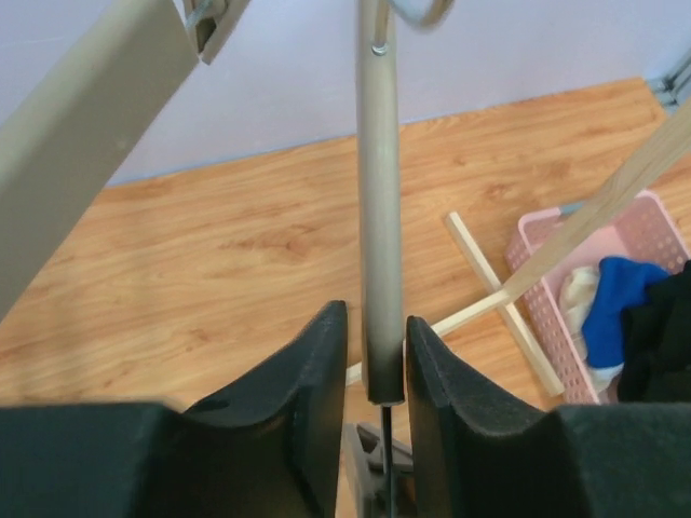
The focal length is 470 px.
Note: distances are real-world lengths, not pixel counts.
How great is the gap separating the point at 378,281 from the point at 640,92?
872 mm

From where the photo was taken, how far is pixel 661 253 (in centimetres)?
59.6

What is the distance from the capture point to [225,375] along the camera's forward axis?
1.843 feet

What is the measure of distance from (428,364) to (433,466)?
0.026 m

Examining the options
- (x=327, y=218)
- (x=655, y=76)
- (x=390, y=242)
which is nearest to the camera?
(x=390, y=242)

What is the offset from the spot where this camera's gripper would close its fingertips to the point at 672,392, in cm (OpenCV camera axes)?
(33.5, 12.0, 31.5)

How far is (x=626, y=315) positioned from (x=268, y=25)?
0.506 m

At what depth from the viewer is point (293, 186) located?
0.670 m

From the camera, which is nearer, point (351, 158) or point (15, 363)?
point (15, 363)

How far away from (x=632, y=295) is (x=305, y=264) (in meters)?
0.399

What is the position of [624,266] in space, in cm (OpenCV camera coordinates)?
(34.2, 0.9, 54.7)

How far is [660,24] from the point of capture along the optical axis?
0.679 m

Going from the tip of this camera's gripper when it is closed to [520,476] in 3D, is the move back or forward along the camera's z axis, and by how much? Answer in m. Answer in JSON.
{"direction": "back", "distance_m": 0.108}

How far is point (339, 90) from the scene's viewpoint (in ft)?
2.022

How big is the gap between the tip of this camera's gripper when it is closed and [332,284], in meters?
0.465

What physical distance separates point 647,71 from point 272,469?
981mm

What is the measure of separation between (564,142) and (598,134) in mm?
67

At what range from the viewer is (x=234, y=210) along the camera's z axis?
2.131ft

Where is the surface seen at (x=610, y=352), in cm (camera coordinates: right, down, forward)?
(29.6, 10.4, 49.9)

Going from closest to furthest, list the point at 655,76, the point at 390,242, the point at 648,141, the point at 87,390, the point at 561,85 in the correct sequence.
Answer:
the point at 390,242, the point at 648,141, the point at 87,390, the point at 561,85, the point at 655,76

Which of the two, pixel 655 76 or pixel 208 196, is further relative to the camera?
pixel 655 76

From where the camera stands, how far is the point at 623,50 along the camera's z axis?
0.711 m

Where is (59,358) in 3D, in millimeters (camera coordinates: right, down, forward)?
(-333, 117, 561)

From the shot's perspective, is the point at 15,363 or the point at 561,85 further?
the point at 561,85

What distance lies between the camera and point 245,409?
0.244 ft

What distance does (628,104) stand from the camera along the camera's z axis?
30.17 inches

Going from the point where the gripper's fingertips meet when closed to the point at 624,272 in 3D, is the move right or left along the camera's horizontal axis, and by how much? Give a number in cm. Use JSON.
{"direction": "right", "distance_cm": 32.4}
